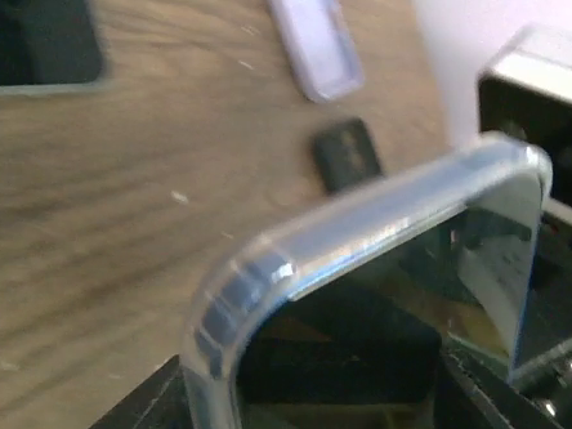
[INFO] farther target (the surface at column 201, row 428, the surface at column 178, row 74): the surface at column 178, row 74
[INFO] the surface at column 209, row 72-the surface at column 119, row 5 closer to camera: the surface at column 119, row 5
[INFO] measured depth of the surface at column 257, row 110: 0.308 m
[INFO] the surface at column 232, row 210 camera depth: 0.275 m
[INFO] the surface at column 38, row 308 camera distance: 0.186 m
